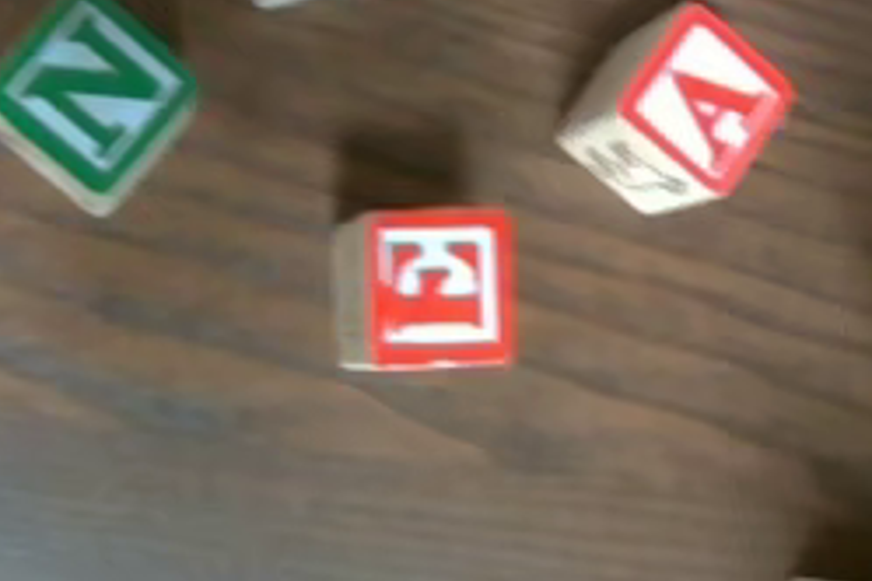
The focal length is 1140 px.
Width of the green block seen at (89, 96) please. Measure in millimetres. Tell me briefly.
About 31 mm.
